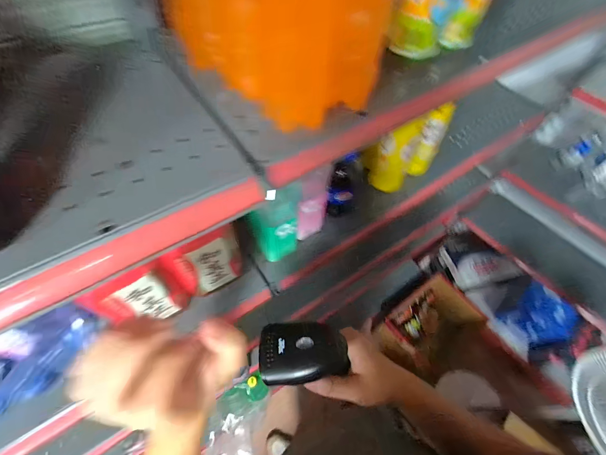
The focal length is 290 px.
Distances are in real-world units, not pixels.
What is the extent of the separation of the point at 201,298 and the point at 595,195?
1389mm

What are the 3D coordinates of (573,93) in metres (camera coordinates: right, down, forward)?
(0.979, -0.485, 1.061)

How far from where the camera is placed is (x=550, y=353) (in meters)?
1.29

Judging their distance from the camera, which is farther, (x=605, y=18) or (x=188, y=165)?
(x=605, y=18)

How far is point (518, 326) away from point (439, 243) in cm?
52.2

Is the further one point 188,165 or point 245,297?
point 245,297

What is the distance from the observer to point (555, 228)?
1.39m

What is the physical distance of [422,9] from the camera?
1.022ft

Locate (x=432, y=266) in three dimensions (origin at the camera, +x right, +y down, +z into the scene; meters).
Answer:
(0.700, 0.211, 1.582)

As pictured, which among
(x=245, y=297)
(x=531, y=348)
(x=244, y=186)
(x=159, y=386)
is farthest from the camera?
(x=531, y=348)

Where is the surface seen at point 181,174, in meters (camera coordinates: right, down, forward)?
(-0.104, -0.045, 0.252)

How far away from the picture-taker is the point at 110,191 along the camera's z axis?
0.23 meters

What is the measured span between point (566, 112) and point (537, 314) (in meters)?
0.85

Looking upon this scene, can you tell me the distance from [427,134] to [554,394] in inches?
59.54

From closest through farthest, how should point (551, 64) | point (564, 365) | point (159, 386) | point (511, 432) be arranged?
point (159, 386) < point (511, 432) < point (551, 64) < point (564, 365)

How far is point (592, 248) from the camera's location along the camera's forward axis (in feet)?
4.21

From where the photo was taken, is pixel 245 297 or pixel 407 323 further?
pixel 407 323

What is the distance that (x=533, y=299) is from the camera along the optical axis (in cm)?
130.0

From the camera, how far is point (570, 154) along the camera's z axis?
112.1 cm

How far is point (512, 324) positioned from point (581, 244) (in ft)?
1.55

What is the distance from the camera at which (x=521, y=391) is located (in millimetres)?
1415

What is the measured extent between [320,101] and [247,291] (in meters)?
0.33

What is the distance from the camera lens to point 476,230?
53.25 inches
